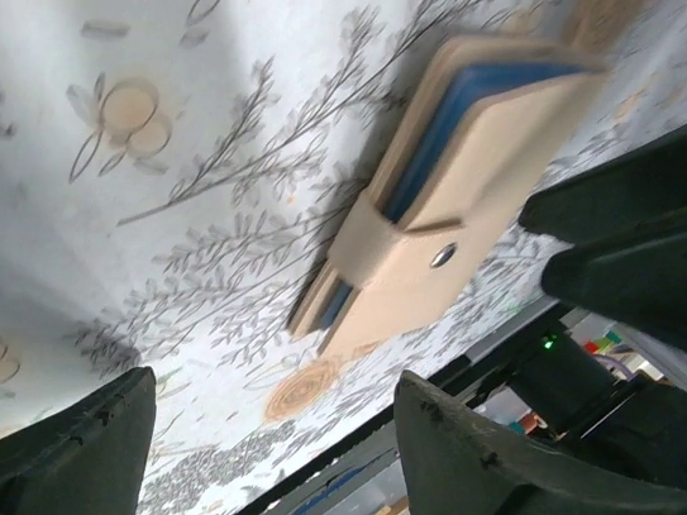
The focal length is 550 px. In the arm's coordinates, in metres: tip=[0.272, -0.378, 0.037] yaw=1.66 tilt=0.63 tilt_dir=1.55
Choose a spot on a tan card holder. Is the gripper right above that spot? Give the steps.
Tan card holder: at (408, 262)
Going straight down, the gripper lands at: (223, 320)
Gap right in the picture ≈ 0.053 m
Gap up in the picture ≈ 0.010 m
Picture right, in the arm's axes = (cos(yaw), sin(yaw)) = (cos(1.66), sin(1.66)) = (-0.089, 0.996)
Picture up, in the arm's axes = (-sin(yaw), cos(yaw)) = (-0.996, -0.089)
Move = gap right × picture right + gap up × picture up = 0.053 × (-0.089, 0.996) + 0.010 × (-0.996, -0.089) = (-0.015, 0.052) m
Goal = tip + move = (0.272, -0.378) + (-0.015, 0.052) = (0.257, -0.326) m
Distance to move = √((-0.015)² + 0.052²) = 0.054 m
Lined up (within 0.02 m)? 0.054 ≥ 0.02, so no
